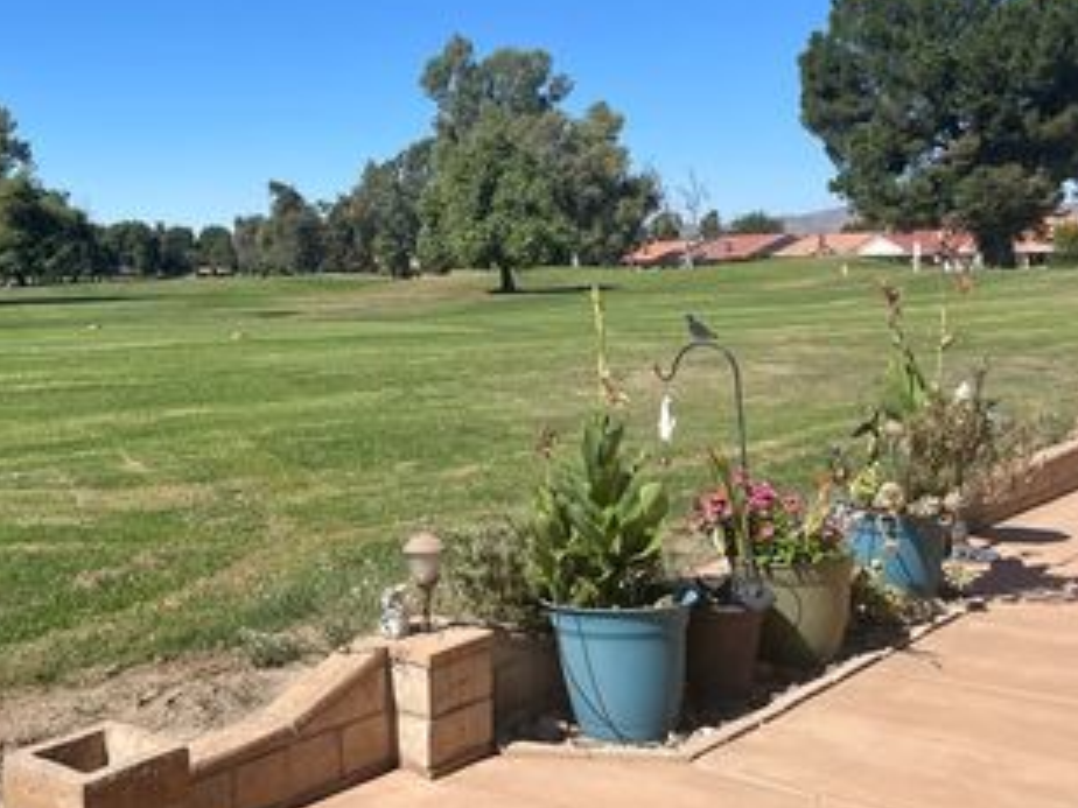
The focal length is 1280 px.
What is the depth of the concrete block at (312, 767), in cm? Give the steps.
Endpoints: (315, 735), (315, 799)
Real span ≈ 20.7 cm
Span in the image = 799 - 735 = 64 px
Depth = focal length · real span / span in the image = 1280 · 20.7 / 64 = 414.0 cm
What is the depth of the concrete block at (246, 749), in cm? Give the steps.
Endpoints: (190, 766), (290, 728)
Real span ≈ 33.2 cm
Span in the image = √((290 - 190)² + (766 - 728)²) = 107 px
Depth = focal length · real span / span in the image = 1280 · 33.2 / 107 = 397.2 cm
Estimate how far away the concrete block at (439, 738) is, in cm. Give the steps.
Endpoints: (397, 748), (494, 732)
Real span ≈ 34.0 cm
Span in the image = √((494 - 397)² + (748 - 732)²) = 98 px
Depth = focal length · real span / span in the image = 1280 · 34.0 / 98 = 444.1 cm
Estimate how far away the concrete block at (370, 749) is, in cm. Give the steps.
Endpoints: (367, 717), (367, 776)
Real span ≈ 20.4 cm
Span in the image = 776 - 717 = 59 px
Depth = focal length · real span / span in the image = 1280 · 20.4 / 59 = 442.6 cm
